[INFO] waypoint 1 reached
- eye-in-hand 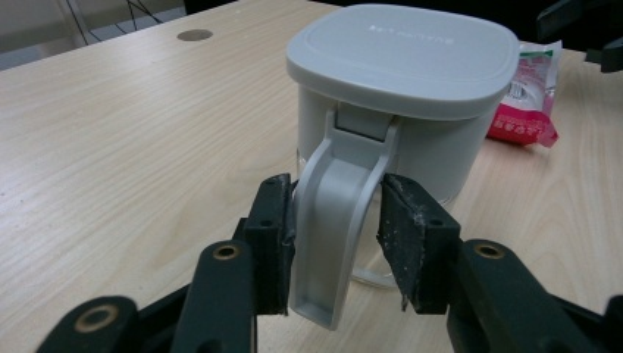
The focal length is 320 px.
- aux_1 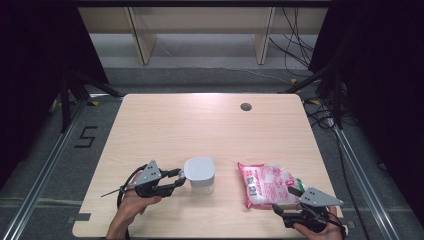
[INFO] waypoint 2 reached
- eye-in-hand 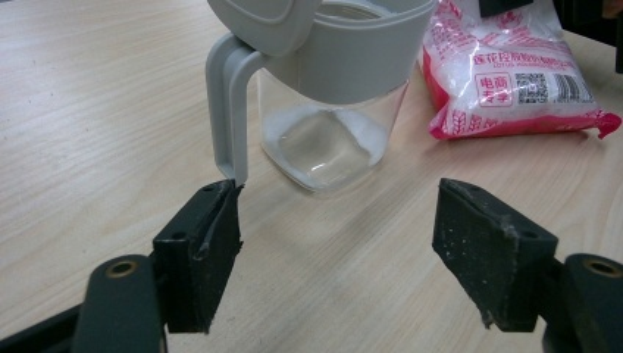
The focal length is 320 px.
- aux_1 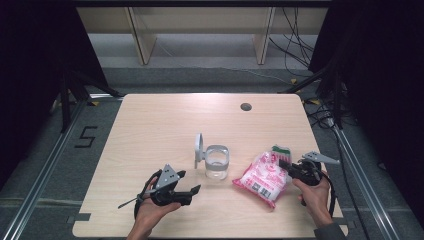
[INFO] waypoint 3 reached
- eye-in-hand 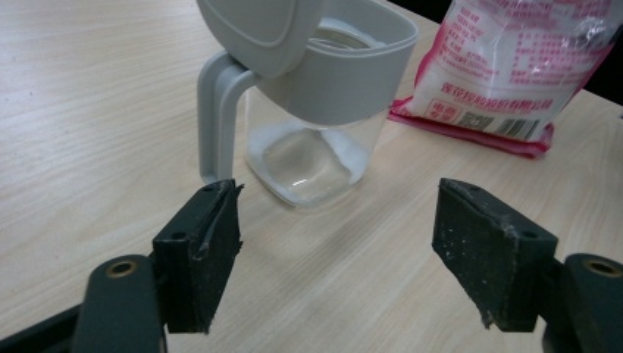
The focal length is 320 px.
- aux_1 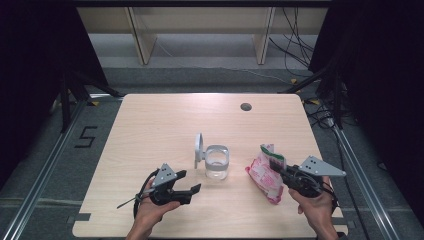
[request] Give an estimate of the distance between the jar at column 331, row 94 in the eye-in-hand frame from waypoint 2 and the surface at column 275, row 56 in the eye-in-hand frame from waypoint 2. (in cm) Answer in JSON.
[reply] {"estimate_cm": 3}
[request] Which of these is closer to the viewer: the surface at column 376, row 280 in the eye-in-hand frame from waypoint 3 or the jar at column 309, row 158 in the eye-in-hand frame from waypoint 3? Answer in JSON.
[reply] {"estimate": "surface at column 376, row 280 in the eye-in-hand frame from waypoint 3"}
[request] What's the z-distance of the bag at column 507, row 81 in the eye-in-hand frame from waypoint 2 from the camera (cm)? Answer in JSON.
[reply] {"estimate_cm": 22}
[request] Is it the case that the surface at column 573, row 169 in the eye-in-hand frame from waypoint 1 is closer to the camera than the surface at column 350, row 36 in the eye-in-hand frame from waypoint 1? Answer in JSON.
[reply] {"estimate": false}
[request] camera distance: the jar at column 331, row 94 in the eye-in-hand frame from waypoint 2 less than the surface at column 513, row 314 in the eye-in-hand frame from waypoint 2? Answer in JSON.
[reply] {"estimate": false}
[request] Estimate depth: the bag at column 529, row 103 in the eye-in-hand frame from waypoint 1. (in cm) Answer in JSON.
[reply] {"estimate_cm": 24}
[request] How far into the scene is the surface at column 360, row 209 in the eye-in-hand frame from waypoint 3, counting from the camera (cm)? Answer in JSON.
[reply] {"estimate_cm": 21}
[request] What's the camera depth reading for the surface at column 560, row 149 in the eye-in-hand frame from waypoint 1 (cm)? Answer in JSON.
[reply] {"estimate_cm": 26}
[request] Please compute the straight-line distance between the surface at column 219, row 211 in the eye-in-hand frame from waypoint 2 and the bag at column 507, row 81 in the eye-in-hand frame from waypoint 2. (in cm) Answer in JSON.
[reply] {"estimate_cm": 22}
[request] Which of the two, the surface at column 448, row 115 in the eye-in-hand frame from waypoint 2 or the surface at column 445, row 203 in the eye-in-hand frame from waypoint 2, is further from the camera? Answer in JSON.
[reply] {"estimate": "surface at column 448, row 115 in the eye-in-hand frame from waypoint 2"}
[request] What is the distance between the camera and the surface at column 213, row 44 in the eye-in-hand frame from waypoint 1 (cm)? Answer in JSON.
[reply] {"estimate_cm": 42}
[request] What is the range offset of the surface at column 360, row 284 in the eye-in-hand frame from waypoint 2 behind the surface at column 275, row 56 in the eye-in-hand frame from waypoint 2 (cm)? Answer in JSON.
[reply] {"estimate_cm": 4}
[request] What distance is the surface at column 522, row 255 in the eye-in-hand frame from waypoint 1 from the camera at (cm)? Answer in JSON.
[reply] {"estimate_cm": 18}
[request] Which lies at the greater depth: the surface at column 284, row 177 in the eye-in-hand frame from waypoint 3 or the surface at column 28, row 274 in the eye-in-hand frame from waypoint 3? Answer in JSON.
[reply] {"estimate": "surface at column 284, row 177 in the eye-in-hand frame from waypoint 3"}
